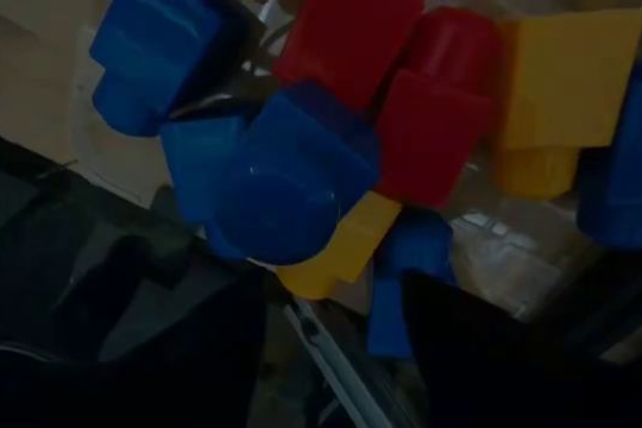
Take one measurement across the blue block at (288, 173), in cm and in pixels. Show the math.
Actual size ≈ 2.6 cm
Opposite edges: (245, 139), (342, 216)
Size in the image = √((342 − 245)² + (216 − 139)²) = 124 px
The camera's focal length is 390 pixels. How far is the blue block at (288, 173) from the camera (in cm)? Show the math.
Depth = focal length × actual size / size in the image = 390 × 2.6 / 124 = 8.2 cm
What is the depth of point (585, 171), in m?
0.13
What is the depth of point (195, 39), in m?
0.12
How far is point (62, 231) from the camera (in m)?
0.21
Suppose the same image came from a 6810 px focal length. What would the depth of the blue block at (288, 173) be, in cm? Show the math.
Depth = focal length × actual size / size in the image = 6810 × 2.6 / 124 = 142.8 cm
